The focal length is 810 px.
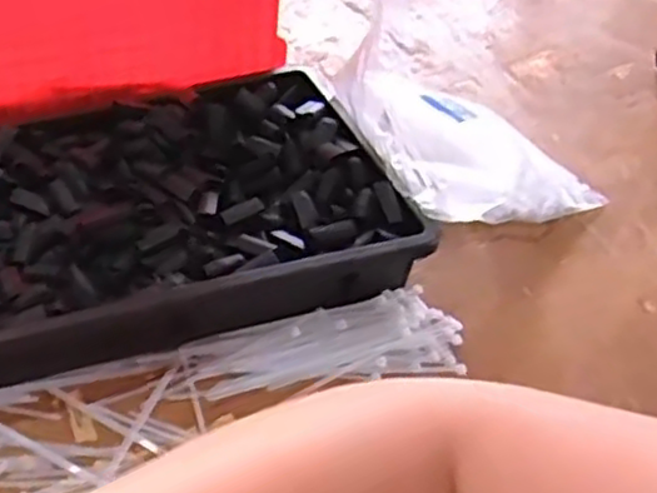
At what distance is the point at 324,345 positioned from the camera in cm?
56.5

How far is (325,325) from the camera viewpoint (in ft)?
1.895

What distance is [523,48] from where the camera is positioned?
2.929 feet

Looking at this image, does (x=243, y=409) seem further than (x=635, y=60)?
No

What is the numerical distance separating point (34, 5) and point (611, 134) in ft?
1.688

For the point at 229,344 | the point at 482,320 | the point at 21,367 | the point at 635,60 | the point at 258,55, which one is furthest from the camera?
the point at 635,60

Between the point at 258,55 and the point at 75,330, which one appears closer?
the point at 75,330

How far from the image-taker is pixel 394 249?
1.899ft

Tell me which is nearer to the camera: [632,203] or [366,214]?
[366,214]

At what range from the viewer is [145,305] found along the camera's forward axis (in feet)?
1.700

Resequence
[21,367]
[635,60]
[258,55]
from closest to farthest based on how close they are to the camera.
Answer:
1. [21,367]
2. [258,55]
3. [635,60]

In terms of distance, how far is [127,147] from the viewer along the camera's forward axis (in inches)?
25.71

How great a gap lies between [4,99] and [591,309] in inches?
19.43

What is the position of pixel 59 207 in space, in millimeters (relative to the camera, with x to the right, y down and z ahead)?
(-205, -30, 585)

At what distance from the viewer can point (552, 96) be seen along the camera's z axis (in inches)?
32.52

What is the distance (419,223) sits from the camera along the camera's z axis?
1.921 ft

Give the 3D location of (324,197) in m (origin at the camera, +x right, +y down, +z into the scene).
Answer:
(-0.007, -0.037, 0.612)

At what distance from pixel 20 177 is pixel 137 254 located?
11.8cm

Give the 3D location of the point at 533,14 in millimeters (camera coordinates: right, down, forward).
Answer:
(212, -254, 942)

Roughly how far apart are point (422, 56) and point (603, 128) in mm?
188

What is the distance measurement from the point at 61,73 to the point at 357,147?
26.1 cm

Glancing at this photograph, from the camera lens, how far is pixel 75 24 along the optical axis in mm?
645

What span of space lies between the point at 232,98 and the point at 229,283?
0.667 ft
